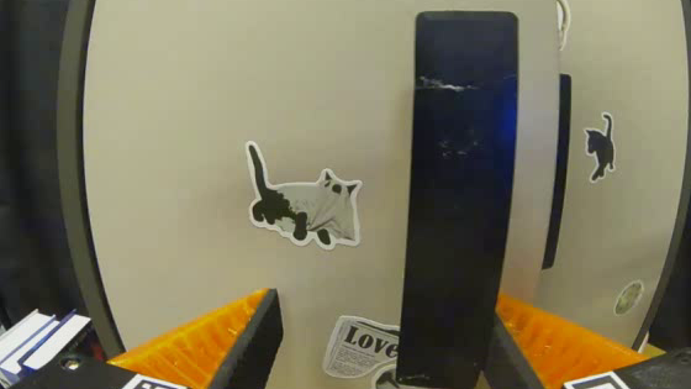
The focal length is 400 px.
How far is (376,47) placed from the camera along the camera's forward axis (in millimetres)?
123

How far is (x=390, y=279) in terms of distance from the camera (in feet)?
0.464

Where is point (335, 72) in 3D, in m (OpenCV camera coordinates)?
(-0.004, -0.047, 0.130)

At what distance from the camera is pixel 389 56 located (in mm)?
123

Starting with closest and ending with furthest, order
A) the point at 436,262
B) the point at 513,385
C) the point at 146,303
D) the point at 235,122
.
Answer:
the point at 513,385
the point at 436,262
the point at 235,122
the point at 146,303

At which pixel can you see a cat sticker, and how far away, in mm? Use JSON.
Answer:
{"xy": [306, 206], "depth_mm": 144}

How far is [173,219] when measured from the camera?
0.544 feet

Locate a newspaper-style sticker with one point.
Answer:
(365, 351)

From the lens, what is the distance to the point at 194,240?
165mm

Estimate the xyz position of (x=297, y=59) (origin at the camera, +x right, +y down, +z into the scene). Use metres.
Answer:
(-0.018, -0.054, 0.132)

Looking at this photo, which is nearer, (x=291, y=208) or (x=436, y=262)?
(x=436, y=262)

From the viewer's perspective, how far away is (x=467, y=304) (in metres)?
0.117

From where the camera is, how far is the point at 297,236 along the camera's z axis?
0.488 ft

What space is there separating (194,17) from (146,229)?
4.39 inches

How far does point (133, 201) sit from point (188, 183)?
3.8cm

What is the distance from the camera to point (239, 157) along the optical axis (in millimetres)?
148

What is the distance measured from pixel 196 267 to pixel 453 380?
119 mm

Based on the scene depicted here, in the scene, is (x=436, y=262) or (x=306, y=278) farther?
(x=306, y=278)

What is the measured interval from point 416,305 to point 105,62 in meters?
0.183
